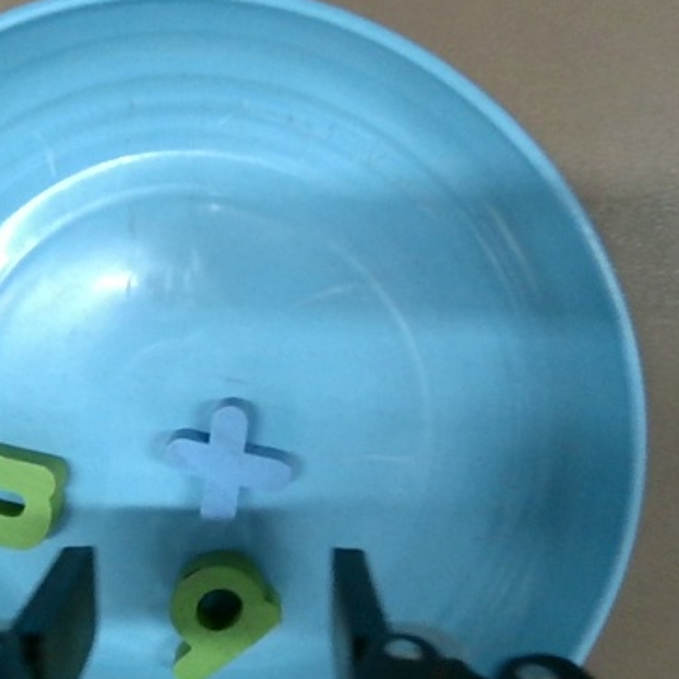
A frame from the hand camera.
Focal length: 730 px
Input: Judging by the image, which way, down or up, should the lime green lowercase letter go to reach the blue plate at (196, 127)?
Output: up
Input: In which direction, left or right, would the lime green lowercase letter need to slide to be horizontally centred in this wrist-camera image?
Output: right
